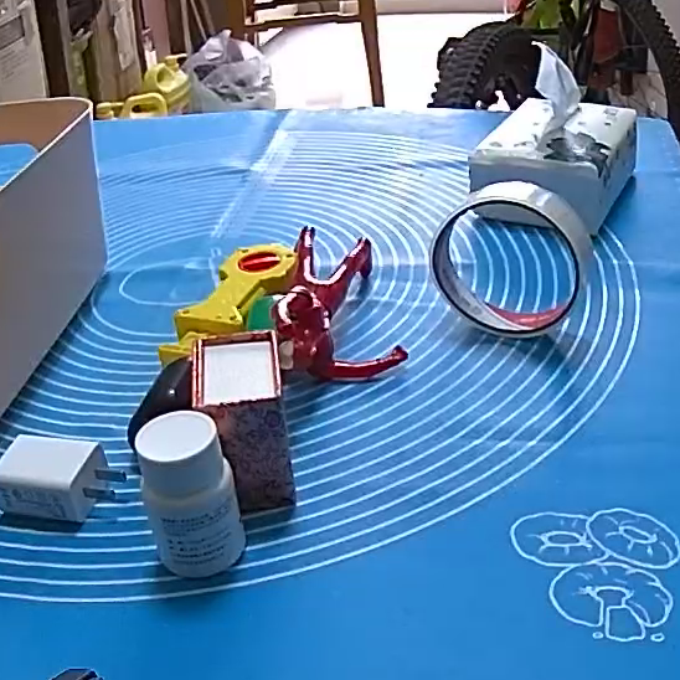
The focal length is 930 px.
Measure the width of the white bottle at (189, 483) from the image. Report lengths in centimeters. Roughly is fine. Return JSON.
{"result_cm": 4}
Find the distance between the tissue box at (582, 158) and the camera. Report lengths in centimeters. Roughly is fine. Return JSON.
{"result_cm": 57}
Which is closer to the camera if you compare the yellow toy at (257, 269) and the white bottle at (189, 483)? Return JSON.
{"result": "white bottle"}
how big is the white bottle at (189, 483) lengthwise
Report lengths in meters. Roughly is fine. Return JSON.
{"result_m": 0.07}
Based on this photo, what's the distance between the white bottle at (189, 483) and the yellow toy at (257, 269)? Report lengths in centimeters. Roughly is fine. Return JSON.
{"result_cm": 22}
